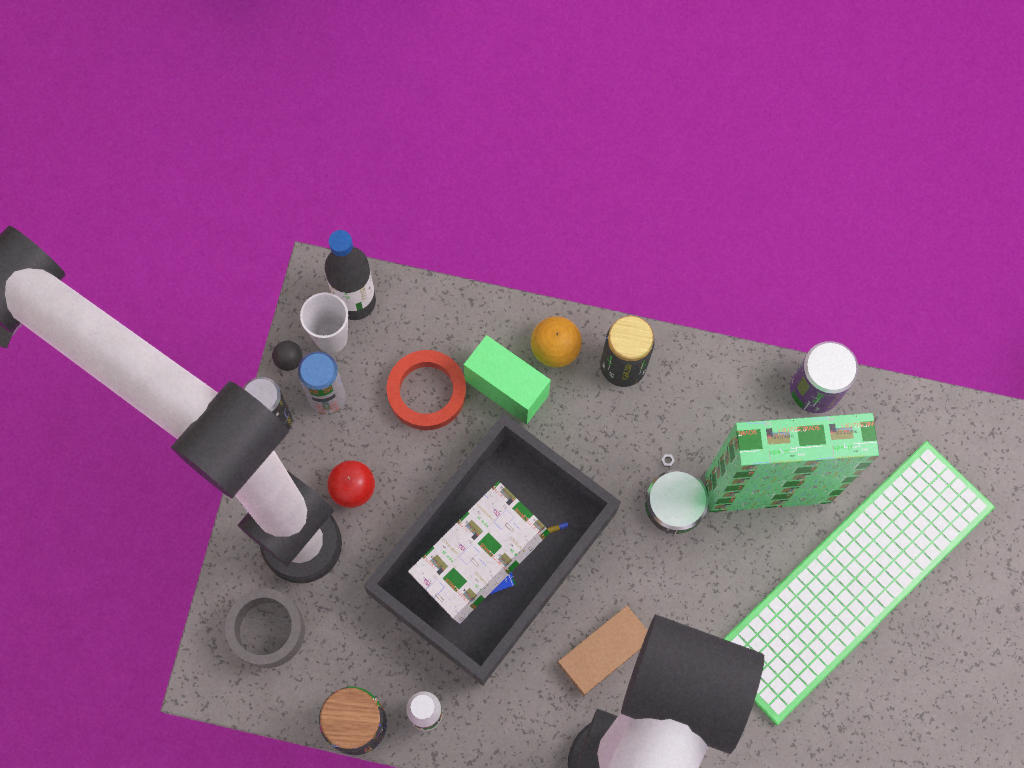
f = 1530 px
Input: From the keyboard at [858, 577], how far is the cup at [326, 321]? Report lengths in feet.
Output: Around 2.7ft
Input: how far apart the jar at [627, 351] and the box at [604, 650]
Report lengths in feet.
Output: Around 1.3ft
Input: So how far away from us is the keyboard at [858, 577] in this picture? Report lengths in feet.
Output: Around 6.8ft
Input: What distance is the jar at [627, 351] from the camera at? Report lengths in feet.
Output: Around 6.7ft
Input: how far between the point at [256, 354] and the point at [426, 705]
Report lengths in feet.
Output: Around 3.9ft
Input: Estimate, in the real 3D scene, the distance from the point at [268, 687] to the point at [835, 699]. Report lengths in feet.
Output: Around 2.5ft
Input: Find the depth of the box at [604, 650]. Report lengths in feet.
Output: Around 6.7ft
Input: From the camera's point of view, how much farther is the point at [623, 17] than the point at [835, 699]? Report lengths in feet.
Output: Around 3.7ft
